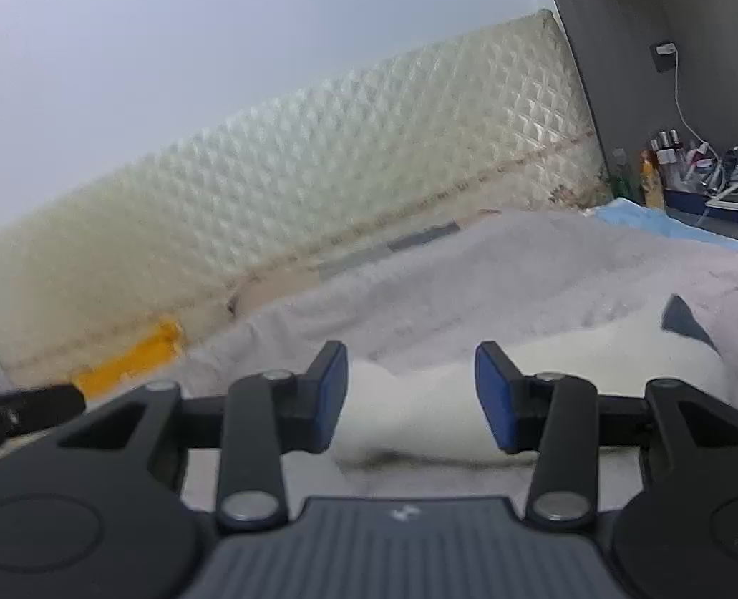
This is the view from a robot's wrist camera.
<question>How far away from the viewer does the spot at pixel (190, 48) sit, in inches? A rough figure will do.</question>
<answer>I'd say 47 in.</answer>
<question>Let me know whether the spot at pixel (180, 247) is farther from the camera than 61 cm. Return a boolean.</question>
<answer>true</answer>
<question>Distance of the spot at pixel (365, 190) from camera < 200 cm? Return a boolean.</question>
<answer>true</answer>
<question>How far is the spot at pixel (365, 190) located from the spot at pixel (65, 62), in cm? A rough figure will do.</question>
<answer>Around 88 cm.</answer>
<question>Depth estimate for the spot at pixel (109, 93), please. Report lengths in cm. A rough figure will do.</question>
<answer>Looks like 117 cm.</answer>
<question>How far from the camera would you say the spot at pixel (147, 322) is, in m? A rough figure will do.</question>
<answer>I'd estimate 1.26 m.</answer>
